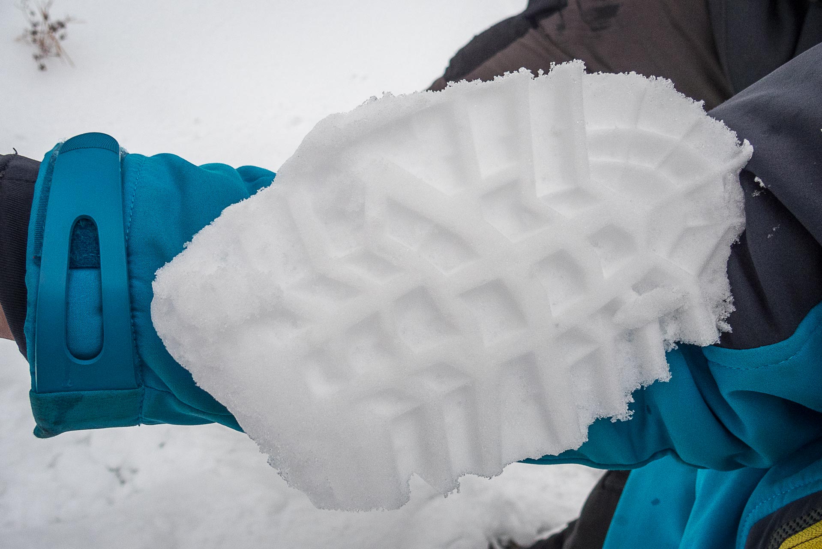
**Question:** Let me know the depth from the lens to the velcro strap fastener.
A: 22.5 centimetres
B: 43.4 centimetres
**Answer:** A: 22.5 centimetres

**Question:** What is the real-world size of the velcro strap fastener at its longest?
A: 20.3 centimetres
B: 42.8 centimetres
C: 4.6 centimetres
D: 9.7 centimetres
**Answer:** D: 9.7 centimetres

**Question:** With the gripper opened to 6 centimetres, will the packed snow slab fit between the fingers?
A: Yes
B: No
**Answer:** B: No

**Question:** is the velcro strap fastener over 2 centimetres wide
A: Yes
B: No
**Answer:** A: Yes

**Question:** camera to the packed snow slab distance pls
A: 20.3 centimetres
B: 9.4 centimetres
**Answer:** A: 20.3 centimetres

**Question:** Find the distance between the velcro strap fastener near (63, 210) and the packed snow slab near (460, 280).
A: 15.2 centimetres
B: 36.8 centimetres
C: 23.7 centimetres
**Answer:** A: 15.2 centimetres

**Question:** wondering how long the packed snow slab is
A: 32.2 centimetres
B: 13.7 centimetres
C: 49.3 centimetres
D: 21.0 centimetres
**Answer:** D: 21.0 centimetres

